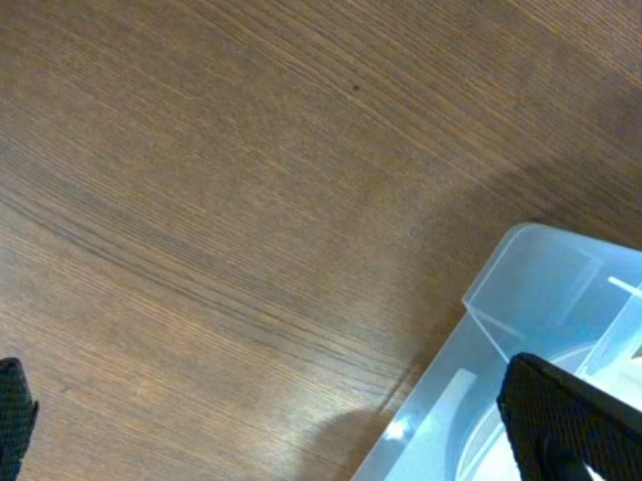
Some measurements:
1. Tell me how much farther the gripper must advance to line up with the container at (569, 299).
Something like 5.3 inches.
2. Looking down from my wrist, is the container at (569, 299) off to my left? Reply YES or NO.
NO
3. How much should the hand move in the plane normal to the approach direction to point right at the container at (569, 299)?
You'd move 6.0 inches right and 3.1 inches down.
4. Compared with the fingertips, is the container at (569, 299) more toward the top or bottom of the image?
The container at (569, 299) is closer to the top edge than the fingertips.
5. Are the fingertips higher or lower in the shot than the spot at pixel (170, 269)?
The fingertips are lower in the shot.
